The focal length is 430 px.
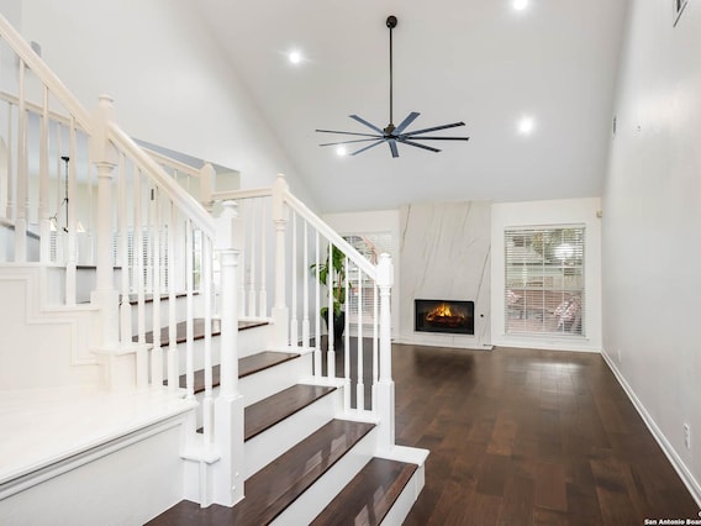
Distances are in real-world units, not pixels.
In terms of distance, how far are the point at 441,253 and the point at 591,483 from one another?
16.7 feet

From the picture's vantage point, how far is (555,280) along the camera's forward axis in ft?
22.9

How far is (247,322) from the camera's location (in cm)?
312

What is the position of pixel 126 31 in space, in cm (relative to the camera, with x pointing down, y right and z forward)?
(-232, -224, 437)

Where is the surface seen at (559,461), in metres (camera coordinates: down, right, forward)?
(1.32, 1.39, 2.87)

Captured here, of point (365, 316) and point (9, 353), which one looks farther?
point (365, 316)

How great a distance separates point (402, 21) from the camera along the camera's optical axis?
491 centimetres

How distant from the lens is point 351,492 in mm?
2170

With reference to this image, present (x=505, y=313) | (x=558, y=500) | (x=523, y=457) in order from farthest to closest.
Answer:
(x=505, y=313) > (x=523, y=457) > (x=558, y=500)

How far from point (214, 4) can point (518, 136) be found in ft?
13.8

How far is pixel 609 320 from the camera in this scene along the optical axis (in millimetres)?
5912

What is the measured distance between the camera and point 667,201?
299 centimetres

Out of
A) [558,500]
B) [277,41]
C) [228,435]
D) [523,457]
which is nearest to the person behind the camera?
[228,435]

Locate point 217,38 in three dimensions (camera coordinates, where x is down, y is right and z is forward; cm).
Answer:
(-283, -167, 550)

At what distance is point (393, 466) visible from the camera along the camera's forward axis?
96.2 inches

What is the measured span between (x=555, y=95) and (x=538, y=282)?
302cm

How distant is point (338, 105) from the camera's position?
20.0 feet

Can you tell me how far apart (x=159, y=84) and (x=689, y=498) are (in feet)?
18.4

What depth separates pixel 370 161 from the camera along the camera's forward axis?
22.4 ft

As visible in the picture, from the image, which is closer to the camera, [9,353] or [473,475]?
[9,353]

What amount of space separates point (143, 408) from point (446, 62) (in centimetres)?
500

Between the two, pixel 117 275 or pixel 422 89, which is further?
pixel 422 89

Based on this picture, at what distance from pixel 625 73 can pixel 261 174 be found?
4606 mm
